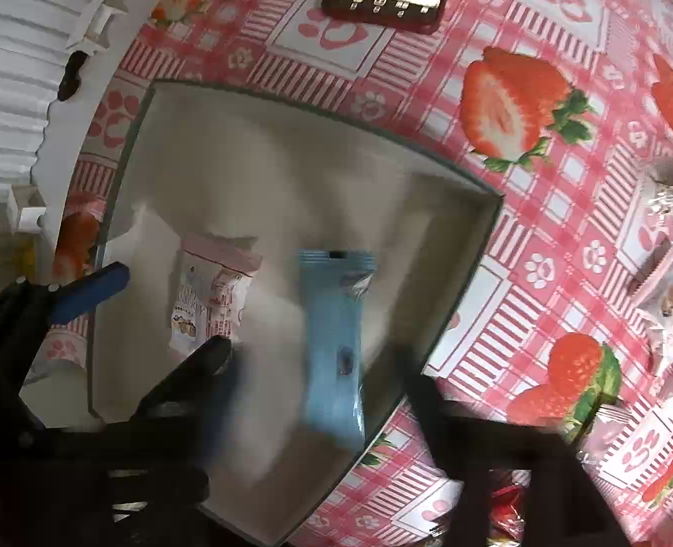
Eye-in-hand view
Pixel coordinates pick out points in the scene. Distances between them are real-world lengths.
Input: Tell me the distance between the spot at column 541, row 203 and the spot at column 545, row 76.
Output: About 7.9cm.
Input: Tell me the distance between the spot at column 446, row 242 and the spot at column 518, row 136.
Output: About 7.4cm.
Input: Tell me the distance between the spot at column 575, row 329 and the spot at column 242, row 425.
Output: About 22.2cm.
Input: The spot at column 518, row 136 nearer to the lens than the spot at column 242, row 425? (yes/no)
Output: yes
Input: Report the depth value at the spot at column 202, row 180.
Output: About 17.3cm from the camera.
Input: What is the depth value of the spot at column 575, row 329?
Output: I'd estimate 13.8cm.
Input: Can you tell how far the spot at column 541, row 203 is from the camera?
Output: Close to 13.6cm.
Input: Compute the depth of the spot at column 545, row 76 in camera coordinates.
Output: About 12.3cm.
